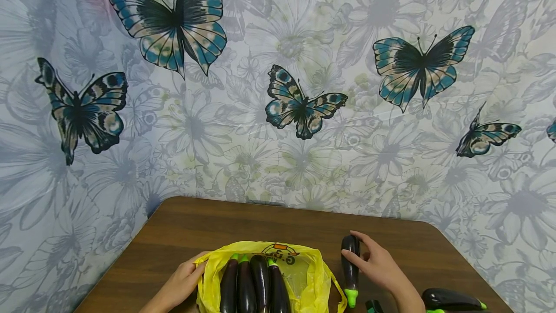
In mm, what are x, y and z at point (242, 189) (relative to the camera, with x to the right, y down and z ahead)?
(-128, 127, 703)

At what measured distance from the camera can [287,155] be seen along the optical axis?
2.150 ft

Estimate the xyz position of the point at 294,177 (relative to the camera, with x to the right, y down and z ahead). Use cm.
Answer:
(5.2, 7.8, 68.0)

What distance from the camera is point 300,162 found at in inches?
25.34

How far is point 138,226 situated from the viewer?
0.559 meters

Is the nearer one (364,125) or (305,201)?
(364,125)

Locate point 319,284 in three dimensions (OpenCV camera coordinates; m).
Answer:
(0.092, 0.320, 0.454)

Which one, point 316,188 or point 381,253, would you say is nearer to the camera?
point 381,253

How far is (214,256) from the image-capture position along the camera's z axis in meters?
0.447

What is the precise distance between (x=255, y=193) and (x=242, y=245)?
0.275 metres

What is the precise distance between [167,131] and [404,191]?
823mm

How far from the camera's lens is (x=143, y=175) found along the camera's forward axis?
0.574m

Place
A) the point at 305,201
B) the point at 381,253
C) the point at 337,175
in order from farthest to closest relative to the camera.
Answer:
the point at 305,201
the point at 337,175
the point at 381,253

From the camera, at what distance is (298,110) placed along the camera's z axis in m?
0.574

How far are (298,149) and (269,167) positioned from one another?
0.135 metres

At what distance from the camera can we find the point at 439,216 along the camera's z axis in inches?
31.65

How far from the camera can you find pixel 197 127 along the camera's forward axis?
22.76 inches

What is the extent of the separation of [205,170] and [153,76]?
12.61 inches

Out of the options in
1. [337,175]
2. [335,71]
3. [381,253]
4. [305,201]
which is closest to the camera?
[381,253]

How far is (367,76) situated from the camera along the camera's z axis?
527 millimetres

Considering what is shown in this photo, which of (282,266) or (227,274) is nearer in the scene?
(227,274)

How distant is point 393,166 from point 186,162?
2.250 feet

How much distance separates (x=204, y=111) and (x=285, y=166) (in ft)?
1.020
